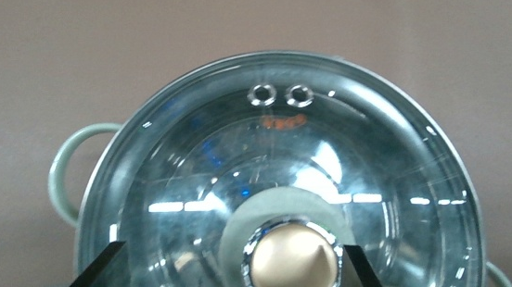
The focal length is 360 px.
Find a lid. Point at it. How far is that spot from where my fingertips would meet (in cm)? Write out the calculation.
Where the fingertips would meet: at (236, 263), depth ≈ 16.4 cm
Lid: at (265, 143), depth ≈ 21.8 cm
Forward = object depth - fingertip depth = 21.8 - 16.4 = 5.4 cm
Right of the fingertips ≈ 1.4 cm
Down from the fingertips ≈ -5.3 cm
Distance = sqrt(forward^2 + right^2 + down^2) = sqrt(5.4^2 + 1.4^2 + (-5.3)^2) = 7.7 cm
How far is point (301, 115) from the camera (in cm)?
21.8
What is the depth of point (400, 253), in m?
0.209
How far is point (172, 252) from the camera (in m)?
0.214
